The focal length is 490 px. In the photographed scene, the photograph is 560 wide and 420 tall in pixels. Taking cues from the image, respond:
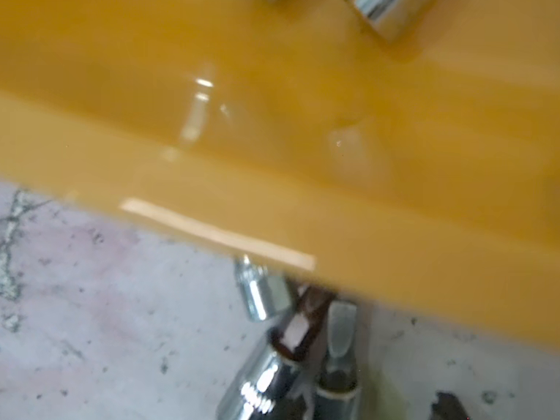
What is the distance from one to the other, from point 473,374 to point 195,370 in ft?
0.193

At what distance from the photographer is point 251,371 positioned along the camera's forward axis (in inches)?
4.03

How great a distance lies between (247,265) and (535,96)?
6.0 centimetres

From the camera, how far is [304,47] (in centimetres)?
8.8

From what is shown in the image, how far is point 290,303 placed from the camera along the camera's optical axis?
9.7cm

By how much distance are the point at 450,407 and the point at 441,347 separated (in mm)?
11

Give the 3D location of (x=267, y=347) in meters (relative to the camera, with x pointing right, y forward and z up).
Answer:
(-0.001, 0.100, -0.024)

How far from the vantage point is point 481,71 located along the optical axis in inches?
3.19

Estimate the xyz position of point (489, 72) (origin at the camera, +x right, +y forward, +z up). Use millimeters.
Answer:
(37, 81, 23)

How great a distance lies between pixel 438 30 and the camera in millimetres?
82

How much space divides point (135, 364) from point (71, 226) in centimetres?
3.2

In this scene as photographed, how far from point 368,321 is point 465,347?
0.065ft

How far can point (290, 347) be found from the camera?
0.324 ft

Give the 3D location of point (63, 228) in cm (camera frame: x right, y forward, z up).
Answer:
(-4.6, 11.8, -0.3)

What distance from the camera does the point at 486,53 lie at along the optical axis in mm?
80

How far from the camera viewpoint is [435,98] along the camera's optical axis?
8.4 cm

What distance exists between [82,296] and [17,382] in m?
0.027

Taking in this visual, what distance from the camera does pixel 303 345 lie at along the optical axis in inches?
3.89
